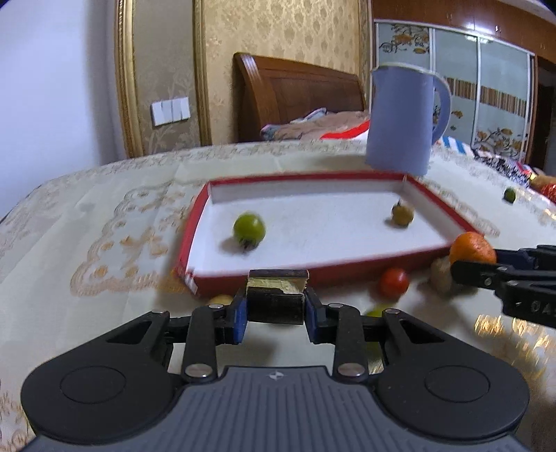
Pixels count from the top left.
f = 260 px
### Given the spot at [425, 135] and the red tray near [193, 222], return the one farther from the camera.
spot at [425, 135]

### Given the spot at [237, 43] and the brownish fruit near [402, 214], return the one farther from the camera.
spot at [237, 43]

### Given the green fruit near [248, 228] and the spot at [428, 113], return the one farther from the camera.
spot at [428, 113]

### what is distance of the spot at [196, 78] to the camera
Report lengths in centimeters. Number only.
93.5

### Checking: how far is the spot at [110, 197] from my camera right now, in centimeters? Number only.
41.0

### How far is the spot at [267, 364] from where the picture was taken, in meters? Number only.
0.162

